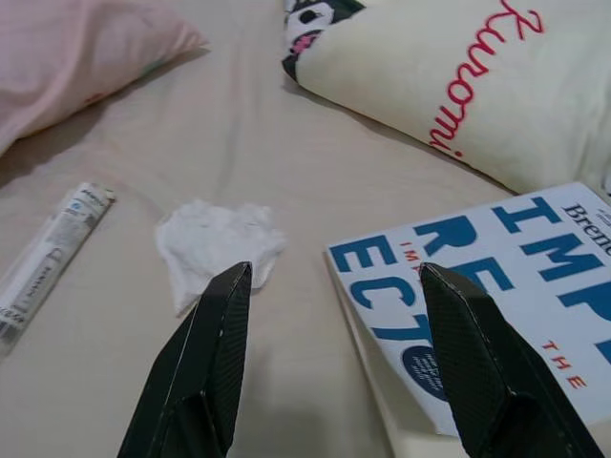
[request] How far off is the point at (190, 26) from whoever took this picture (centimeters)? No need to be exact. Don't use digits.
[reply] forty-four centimetres
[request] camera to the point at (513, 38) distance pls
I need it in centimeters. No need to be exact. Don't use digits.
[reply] thirty-one centimetres
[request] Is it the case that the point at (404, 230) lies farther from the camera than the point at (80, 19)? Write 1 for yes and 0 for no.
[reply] 0
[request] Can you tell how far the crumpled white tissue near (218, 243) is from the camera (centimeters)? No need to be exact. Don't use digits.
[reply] twenty-nine centimetres
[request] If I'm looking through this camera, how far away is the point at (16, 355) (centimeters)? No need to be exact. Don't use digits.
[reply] twenty-four centimetres
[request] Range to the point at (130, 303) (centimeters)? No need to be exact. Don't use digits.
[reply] twenty-six centimetres
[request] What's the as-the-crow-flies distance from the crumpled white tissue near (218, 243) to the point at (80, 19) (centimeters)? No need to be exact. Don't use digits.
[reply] twenty-six centimetres
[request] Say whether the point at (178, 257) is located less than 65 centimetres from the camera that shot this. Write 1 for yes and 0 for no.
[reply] 1
